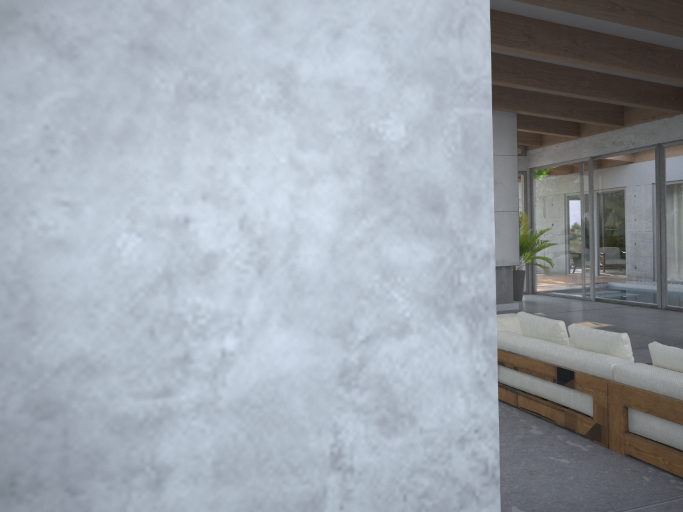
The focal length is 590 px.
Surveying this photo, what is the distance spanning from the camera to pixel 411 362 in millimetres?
626

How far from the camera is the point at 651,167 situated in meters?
9.98

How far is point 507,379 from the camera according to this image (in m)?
4.60

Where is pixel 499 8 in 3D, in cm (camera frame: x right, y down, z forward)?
(177, -277, 662)

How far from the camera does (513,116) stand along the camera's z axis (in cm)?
1024

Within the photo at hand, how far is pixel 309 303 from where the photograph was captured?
1.93 ft

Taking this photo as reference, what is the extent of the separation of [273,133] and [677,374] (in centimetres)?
338

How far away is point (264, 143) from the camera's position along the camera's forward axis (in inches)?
22.4

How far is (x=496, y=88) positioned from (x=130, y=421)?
9.69 meters

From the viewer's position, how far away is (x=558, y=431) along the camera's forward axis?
3.94m

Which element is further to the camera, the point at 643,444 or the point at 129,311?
the point at 643,444

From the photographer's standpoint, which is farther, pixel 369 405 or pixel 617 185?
pixel 617 185

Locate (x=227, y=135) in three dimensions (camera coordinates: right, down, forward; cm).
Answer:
(-11, -11, 56)

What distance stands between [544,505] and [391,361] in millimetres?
2686

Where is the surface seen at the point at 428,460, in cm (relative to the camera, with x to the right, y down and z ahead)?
(9, 22, 63)

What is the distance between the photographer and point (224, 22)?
55 centimetres

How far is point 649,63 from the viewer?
7417 mm

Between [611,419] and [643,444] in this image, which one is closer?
[643,444]

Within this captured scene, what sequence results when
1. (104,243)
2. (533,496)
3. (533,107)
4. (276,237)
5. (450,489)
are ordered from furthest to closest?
(533,107)
(533,496)
(450,489)
(276,237)
(104,243)

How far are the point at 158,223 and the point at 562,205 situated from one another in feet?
40.5

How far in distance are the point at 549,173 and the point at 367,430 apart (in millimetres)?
12580

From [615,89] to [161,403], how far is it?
9565 millimetres

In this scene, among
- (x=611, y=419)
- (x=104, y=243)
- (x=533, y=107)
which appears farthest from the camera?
(x=533, y=107)
